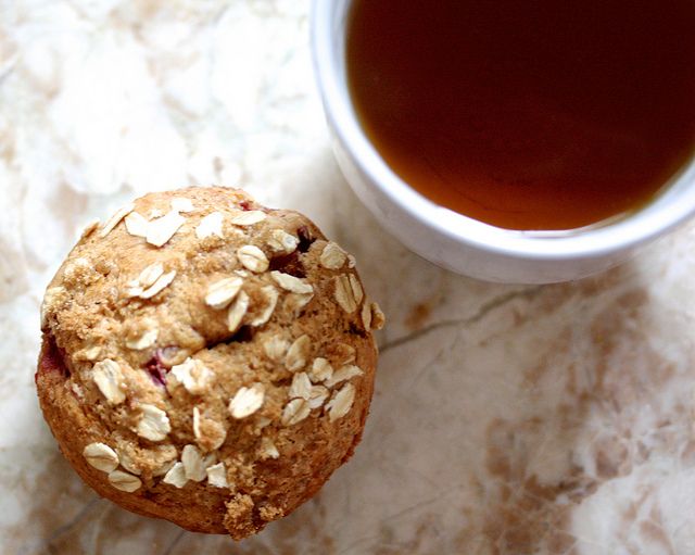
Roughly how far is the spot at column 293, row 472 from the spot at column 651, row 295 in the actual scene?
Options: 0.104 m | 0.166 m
0.104 m
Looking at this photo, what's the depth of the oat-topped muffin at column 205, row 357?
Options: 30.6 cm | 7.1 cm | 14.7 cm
30.6 cm
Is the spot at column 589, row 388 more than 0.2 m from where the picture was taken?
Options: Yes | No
Yes
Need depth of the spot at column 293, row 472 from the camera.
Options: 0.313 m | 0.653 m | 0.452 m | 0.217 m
0.313 m
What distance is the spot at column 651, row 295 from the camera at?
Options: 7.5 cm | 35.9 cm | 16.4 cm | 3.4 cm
35.9 cm
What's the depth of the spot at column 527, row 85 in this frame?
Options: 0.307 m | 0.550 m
0.307 m
